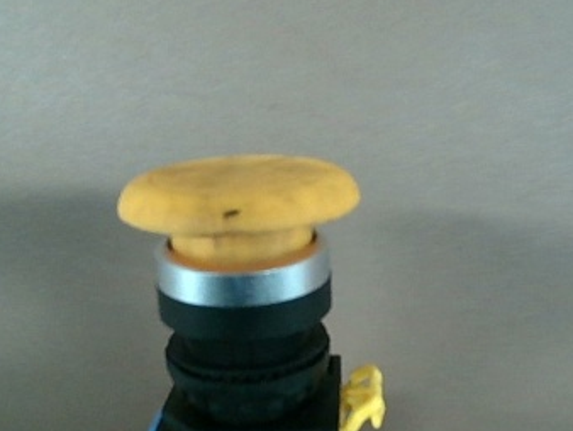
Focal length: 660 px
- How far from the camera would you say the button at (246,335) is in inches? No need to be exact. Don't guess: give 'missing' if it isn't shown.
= 4
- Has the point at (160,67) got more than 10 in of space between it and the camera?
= No.
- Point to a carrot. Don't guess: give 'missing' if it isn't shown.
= missing
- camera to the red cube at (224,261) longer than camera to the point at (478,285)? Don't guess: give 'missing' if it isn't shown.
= missing
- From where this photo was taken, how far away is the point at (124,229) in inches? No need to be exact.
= 8
